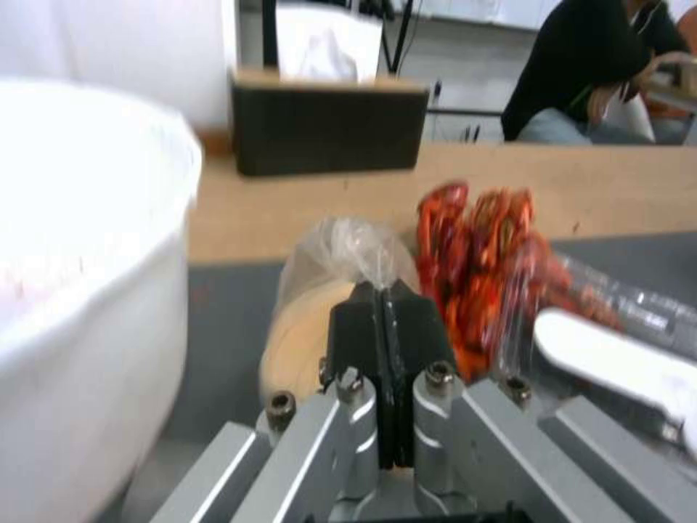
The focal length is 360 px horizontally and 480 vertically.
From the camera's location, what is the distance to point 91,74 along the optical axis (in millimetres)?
376

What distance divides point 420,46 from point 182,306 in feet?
8.621

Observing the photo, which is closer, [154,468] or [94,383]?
[94,383]

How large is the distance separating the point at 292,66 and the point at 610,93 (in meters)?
1.546

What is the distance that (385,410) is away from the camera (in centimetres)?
10.3

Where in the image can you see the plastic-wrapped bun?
(319,319)

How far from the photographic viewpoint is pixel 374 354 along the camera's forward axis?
11.0cm

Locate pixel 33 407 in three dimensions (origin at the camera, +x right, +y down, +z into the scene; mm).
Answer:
(-87, 30, 97)

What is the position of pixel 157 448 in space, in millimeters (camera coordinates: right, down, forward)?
(-91, 66, 167)

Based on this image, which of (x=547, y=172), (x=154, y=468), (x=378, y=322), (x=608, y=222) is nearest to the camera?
(x=378, y=322)

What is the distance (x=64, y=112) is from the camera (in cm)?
21.3

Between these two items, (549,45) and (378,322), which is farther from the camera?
(549,45)

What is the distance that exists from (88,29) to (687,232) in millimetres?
671

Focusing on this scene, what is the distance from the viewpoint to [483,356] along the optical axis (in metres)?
0.207

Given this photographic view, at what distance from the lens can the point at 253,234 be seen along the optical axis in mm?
310

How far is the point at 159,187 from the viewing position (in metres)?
0.182

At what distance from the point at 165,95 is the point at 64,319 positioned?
36.9 centimetres

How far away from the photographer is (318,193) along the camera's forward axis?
0.380 m
